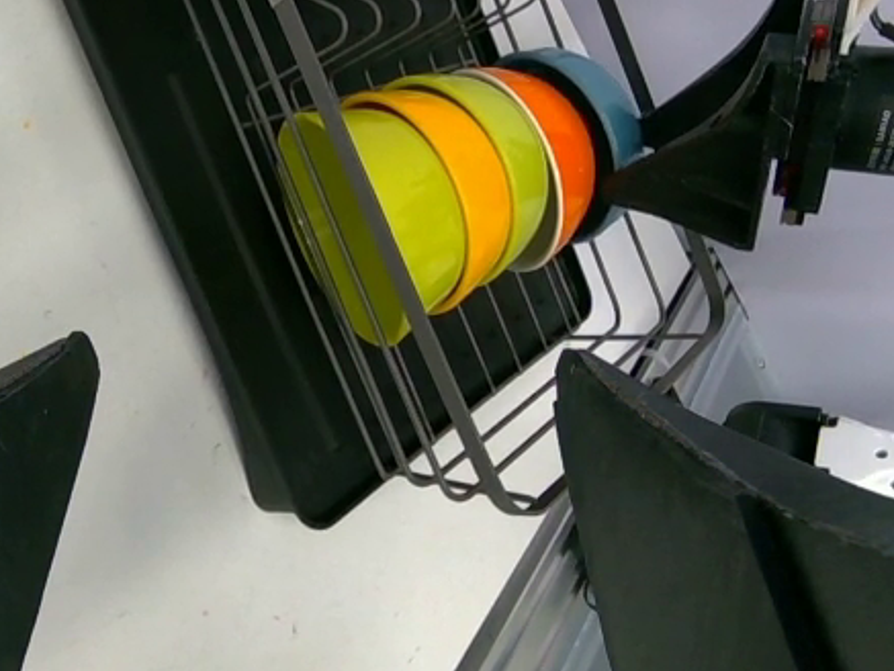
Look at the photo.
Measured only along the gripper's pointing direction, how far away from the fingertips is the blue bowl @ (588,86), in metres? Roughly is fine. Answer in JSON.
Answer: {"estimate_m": 0.26}
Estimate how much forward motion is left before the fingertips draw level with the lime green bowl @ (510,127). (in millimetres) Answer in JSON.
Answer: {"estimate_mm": 208}
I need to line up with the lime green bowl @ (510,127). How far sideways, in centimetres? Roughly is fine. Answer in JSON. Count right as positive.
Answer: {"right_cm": 8}
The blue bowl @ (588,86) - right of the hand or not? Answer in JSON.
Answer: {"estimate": true}
